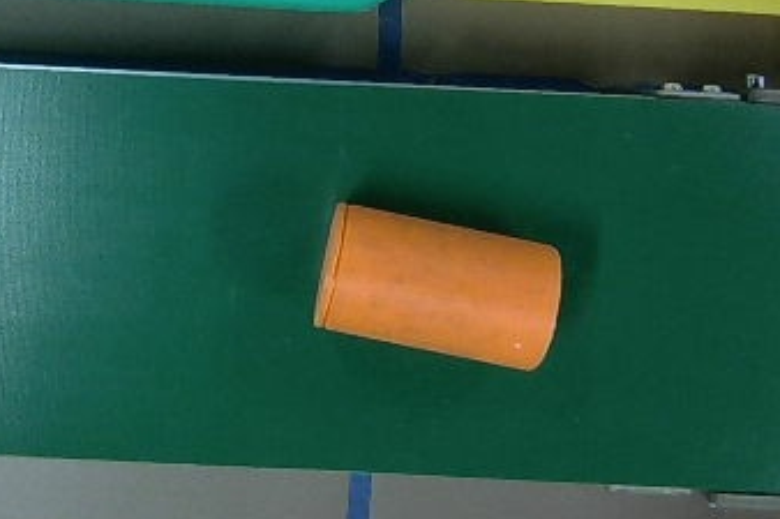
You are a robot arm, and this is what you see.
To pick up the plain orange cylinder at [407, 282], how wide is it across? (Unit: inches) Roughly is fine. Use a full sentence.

The plain orange cylinder at [407, 282] measures 2 in across.

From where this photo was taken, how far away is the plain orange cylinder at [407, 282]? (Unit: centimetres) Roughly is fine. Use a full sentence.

The estimated depth of the plain orange cylinder at [407, 282] from the camera is 38 cm.

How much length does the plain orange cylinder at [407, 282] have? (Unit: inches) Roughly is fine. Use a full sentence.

At its longest, the plain orange cylinder at [407, 282] measures roughly 3 in.

